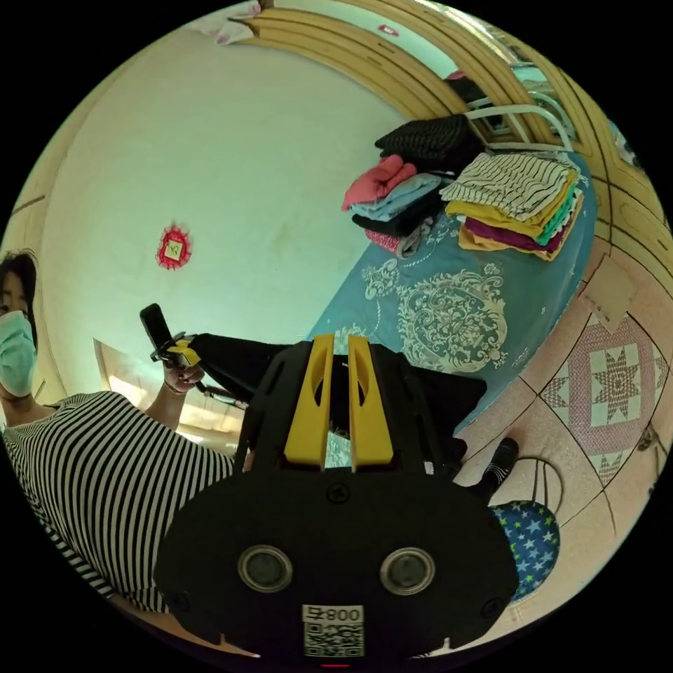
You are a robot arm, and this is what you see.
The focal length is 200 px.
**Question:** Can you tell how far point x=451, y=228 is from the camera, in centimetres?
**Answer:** Roughly 63.6 cm

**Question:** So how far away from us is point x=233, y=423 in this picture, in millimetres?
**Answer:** Roughly 1939 mm

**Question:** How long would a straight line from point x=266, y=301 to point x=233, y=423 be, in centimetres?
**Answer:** Roughly 156.8 cm

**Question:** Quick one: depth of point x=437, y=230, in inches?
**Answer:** Roughly 27.5 in

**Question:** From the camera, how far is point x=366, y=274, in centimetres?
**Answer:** Roughly 104.9 cm

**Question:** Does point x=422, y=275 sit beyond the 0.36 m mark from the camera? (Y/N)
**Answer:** Y

